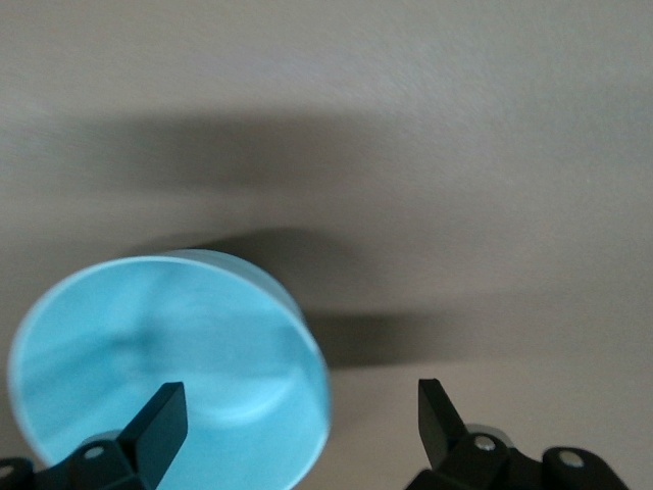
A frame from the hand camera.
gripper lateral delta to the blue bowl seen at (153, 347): left 3 in
